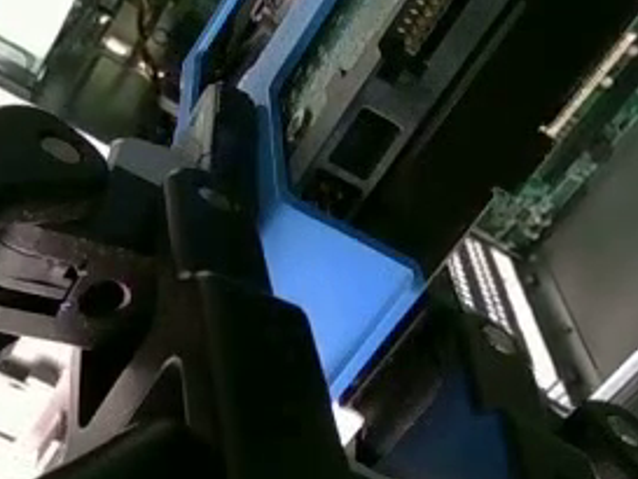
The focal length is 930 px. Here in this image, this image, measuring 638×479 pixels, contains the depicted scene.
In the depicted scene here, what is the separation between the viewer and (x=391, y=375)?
13.6 cm

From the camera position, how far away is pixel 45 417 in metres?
0.551

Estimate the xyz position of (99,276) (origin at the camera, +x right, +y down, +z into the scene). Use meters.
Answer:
(-0.026, 0.004, 0.108)

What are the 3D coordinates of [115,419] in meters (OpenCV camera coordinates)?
(-0.023, 0.020, 0.101)

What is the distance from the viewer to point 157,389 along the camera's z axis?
0.314 ft

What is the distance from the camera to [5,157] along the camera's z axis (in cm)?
10.0

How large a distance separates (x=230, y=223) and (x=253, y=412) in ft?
0.118

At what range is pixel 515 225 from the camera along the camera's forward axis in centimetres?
48.8

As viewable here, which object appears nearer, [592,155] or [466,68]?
[466,68]

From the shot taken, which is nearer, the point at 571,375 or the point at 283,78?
the point at 283,78

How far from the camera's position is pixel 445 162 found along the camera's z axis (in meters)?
0.141

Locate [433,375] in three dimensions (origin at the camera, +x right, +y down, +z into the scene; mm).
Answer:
(16, 19, 129)

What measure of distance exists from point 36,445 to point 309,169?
475 mm

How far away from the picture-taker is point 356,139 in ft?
0.466

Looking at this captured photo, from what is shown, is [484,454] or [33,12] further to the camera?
[33,12]

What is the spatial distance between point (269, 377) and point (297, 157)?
0.067m

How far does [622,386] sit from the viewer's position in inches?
13.72

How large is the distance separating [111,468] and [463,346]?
6.1 cm

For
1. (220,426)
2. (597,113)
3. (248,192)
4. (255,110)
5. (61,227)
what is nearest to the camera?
(220,426)

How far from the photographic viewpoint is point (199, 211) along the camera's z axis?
0.113 meters

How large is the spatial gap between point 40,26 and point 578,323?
261 millimetres

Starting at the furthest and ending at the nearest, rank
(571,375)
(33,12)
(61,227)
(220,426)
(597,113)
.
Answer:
(597,113), (571,375), (33,12), (61,227), (220,426)

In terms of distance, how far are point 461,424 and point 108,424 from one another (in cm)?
4.3
